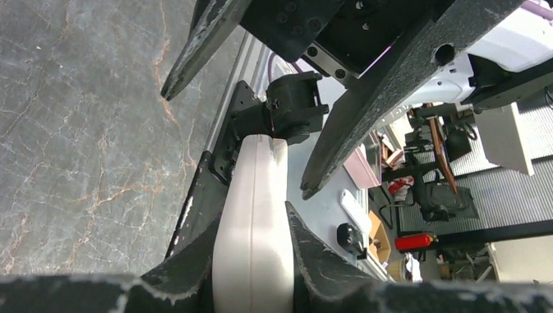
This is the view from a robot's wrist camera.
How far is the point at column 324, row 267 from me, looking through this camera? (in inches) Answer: 3.1 inches
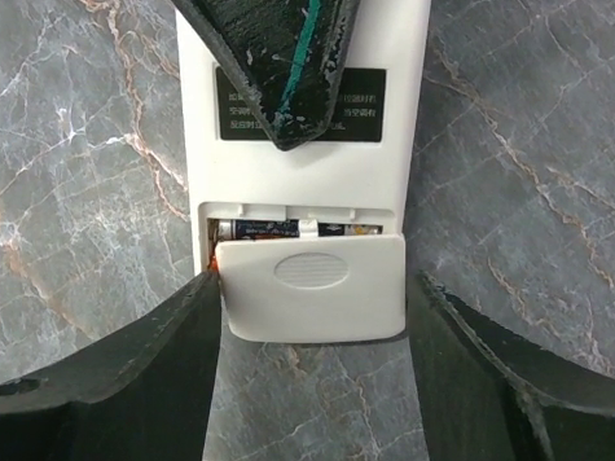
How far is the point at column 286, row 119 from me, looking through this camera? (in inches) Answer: 4.6 inches
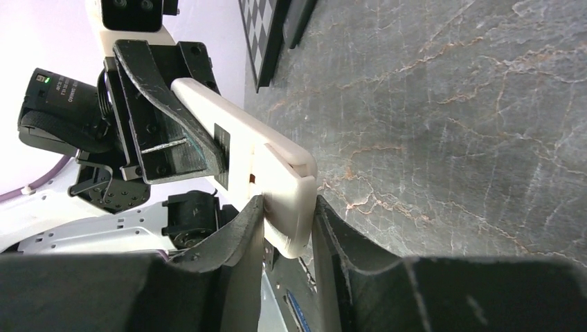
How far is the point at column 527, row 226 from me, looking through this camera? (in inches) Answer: 4.6 inches
